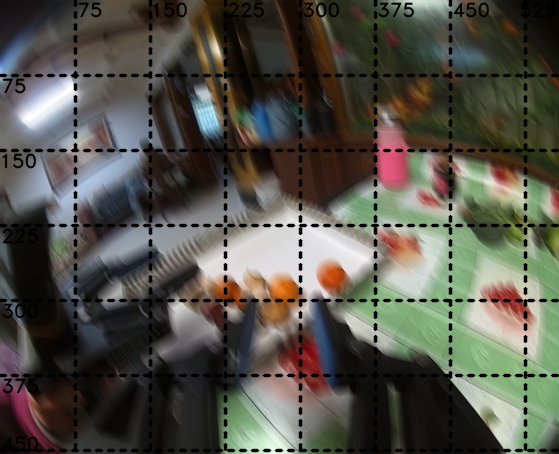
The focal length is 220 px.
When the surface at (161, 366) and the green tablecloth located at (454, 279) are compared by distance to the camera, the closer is the surface at (161, 366).
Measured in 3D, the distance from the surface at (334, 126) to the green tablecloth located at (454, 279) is 138.3 centimeters.
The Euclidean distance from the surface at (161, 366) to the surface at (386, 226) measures 36.5 centimeters.
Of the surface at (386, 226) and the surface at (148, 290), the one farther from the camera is the surface at (386, 226).
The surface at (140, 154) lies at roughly 367.4 centimeters from the camera.
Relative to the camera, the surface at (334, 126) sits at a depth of 127.4 centimeters.
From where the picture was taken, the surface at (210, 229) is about 226.1 centimeters away.
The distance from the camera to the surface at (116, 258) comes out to 240.6 centimeters.
